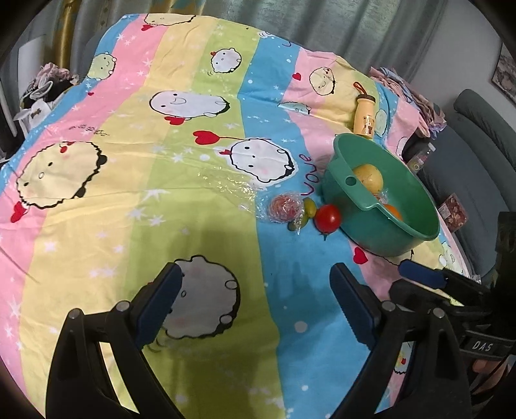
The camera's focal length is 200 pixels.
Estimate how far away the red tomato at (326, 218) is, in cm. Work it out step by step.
Actual span: about 3.3 cm
Edge pixels: (321, 206), (333, 232)
Span in the image = sqrt((333 - 321)^2 + (232 - 206)^2) = 29 px
Depth = focal length * actual span / span in the image = 200 * 3.3 / 29 = 22.8 cm
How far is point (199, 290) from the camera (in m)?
0.142
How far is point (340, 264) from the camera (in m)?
0.104
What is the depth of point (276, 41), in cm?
40.0
